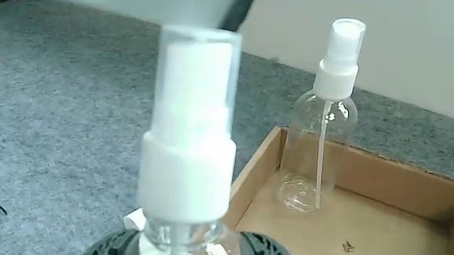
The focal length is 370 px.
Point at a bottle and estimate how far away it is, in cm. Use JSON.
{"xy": [324, 120], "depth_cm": 23.1}
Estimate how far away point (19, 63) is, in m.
0.456
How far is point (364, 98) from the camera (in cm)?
41.2
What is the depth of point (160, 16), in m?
0.078
